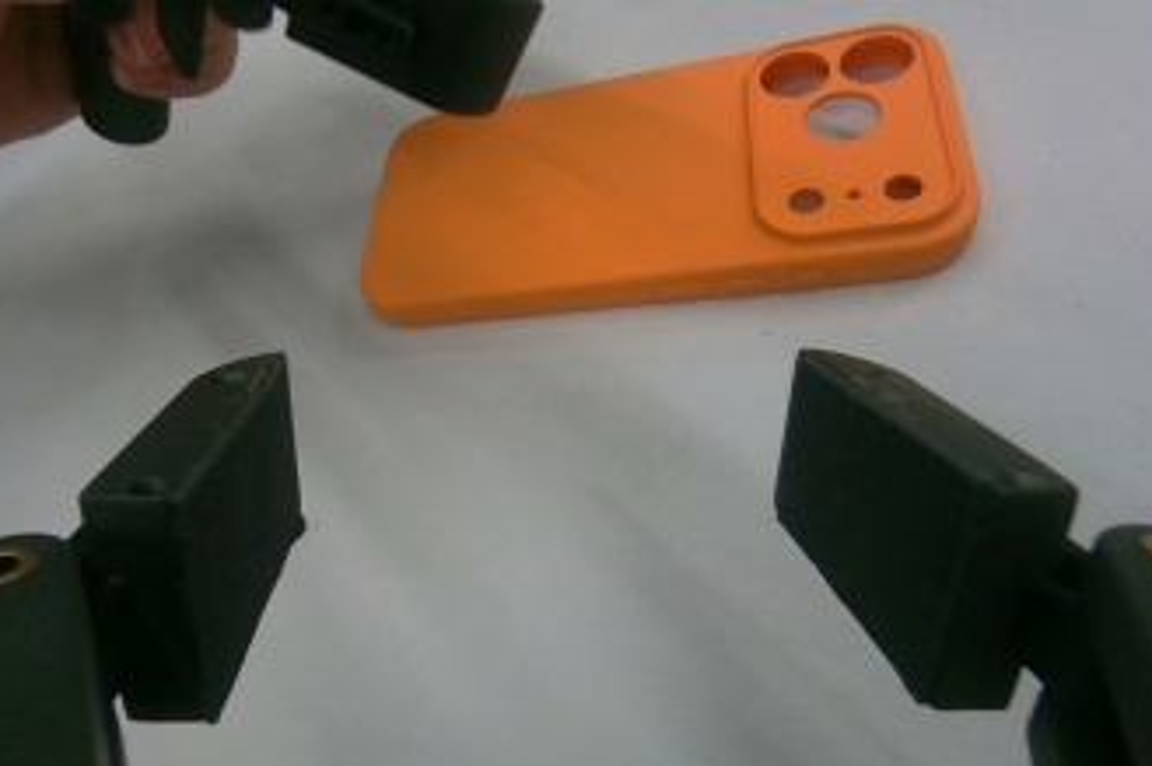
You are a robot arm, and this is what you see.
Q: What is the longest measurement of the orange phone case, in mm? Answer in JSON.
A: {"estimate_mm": 152}
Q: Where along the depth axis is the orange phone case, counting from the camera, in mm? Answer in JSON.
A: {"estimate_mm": 187}
